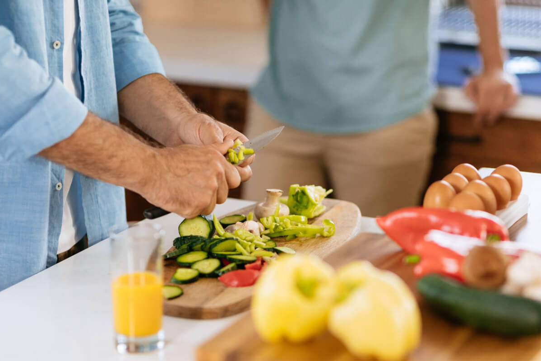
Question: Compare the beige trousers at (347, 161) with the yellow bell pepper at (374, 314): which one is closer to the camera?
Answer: The yellow bell pepper, it seems.

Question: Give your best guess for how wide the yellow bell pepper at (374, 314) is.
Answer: 9cm wide.

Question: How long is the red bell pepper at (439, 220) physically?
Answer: I'd say 16cm.

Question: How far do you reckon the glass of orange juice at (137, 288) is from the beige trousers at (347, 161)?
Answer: About 138cm, straight-line.

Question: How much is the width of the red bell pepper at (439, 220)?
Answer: Close to 6cm.

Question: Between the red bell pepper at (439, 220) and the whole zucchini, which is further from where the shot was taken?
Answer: That's the red bell pepper.

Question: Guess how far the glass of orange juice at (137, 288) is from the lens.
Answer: The glass of orange juice at (137, 288) sits about 138cm away.

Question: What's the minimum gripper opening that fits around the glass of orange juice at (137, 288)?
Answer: That'd be about 6cm.

